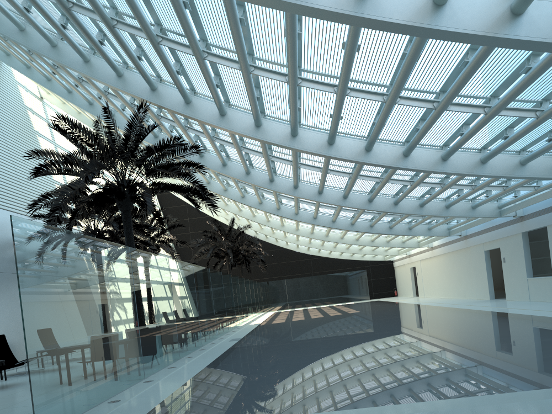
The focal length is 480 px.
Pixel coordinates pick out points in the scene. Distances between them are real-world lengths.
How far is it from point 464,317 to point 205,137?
10121 mm

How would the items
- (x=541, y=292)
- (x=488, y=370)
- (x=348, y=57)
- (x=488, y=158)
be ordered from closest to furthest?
(x=488, y=370)
(x=348, y=57)
(x=488, y=158)
(x=541, y=292)

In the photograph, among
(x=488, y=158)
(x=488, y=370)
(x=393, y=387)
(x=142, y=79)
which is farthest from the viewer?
(x=142, y=79)

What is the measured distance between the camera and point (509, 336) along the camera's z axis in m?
9.52

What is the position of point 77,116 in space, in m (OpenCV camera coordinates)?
(-10.27, -4.56, 26.14)

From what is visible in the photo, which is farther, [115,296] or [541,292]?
[541,292]

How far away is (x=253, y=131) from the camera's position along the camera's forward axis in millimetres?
12826

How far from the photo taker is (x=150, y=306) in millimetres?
10233

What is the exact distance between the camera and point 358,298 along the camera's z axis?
40.8 metres

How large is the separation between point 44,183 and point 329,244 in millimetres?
20561

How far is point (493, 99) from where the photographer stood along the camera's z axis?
9.59 meters

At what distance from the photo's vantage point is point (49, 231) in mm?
6529

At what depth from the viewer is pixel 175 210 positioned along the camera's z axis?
145 ft

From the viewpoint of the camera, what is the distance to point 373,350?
382 inches

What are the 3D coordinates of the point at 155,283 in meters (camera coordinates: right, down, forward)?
(-2.76, 1.73, 10.88)

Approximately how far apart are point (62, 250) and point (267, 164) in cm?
1015

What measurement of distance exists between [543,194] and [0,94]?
21599 millimetres

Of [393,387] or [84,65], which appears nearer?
[393,387]

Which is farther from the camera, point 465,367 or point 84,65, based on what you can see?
point 84,65

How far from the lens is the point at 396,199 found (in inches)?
706

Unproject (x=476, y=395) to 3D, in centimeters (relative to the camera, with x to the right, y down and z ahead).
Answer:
(227, 210, 515)

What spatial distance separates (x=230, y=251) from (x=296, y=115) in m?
19.7

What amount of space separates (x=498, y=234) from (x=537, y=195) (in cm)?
369
